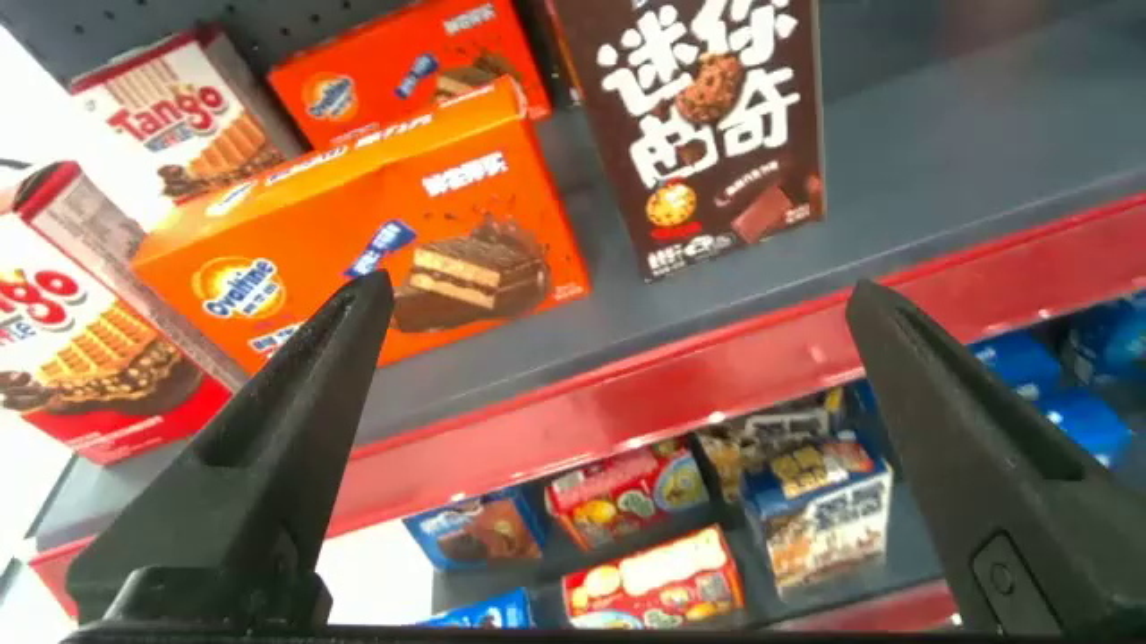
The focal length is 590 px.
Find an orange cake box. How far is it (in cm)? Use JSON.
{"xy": [423, 203], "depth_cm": 24.5}
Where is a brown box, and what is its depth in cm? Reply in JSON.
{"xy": [693, 68], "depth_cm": 21.9}
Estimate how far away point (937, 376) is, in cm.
9.2
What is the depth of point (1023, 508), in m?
0.07
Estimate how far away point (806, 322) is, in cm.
25.1
